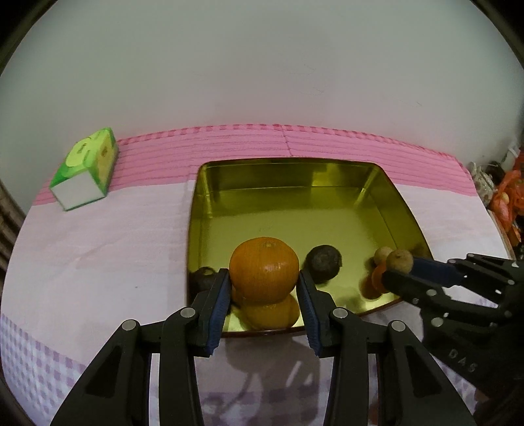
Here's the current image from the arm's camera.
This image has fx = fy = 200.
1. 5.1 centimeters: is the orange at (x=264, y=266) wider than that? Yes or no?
no
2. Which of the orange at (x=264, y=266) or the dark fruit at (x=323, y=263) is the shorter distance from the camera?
the orange
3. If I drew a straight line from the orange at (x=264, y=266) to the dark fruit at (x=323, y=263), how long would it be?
0.094 meters
